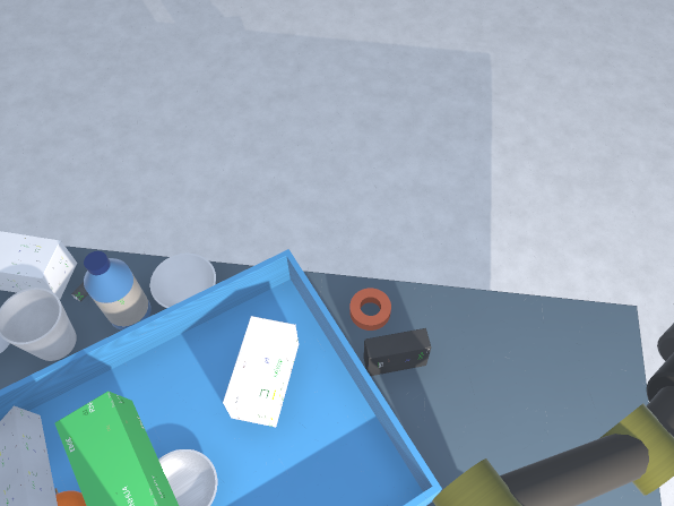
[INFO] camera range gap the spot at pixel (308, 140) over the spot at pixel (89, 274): 121.1 centimeters
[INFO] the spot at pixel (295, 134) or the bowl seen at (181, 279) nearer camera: The bowl seen at (181, 279)
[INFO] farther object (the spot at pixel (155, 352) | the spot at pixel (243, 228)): The spot at pixel (243, 228)
